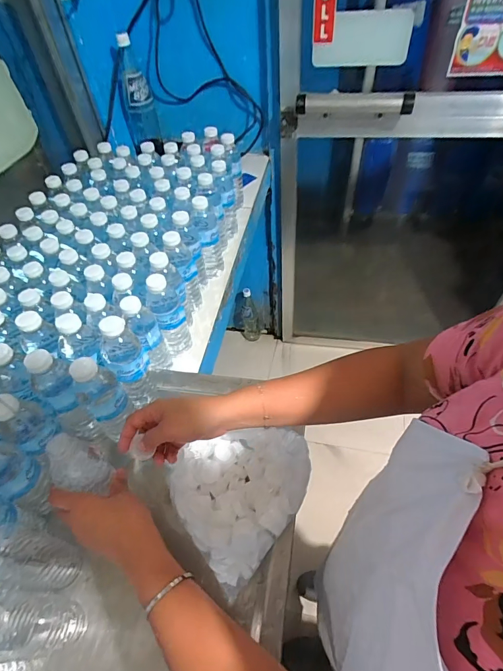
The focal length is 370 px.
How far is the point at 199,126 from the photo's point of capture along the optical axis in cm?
120.3

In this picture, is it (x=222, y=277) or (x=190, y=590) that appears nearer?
(x=190, y=590)

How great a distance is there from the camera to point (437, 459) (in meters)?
0.257

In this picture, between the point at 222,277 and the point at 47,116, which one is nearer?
the point at 222,277

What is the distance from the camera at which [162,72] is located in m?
1.138

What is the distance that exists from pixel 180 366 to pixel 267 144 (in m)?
0.807

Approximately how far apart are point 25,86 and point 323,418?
116.4cm

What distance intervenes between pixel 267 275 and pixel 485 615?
1.460 m

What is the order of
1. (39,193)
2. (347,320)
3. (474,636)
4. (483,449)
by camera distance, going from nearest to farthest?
(474,636), (483,449), (39,193), (347,320)

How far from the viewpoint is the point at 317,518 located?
1267 mm

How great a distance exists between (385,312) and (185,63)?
148.1cm

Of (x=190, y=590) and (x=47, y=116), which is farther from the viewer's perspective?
(x=47, y=116)

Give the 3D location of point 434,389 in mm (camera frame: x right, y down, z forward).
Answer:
(182, 59, 359)

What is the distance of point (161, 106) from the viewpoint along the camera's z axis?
1.135m

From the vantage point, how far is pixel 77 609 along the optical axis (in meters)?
0.423

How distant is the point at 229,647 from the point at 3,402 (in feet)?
1.172

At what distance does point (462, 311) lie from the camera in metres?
2.013

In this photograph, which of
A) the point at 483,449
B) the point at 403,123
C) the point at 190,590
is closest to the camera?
the point at 483,449

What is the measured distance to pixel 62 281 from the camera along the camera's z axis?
640 mm

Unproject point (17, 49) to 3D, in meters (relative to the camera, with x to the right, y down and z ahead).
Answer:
(-0.557, -0.658, 0.981)

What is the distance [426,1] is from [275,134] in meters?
0.932

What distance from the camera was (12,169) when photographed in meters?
0.787

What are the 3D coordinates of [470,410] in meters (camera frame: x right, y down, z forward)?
(0.162, 0.060, 0.266)
